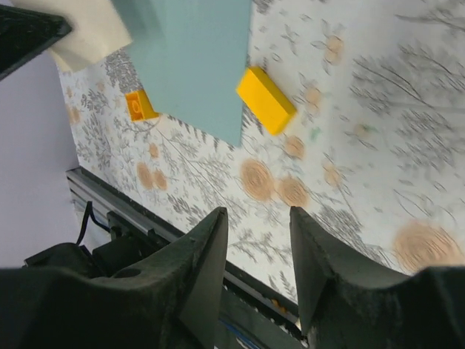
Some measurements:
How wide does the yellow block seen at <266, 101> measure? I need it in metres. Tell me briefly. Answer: That'd be about 0.027 m.
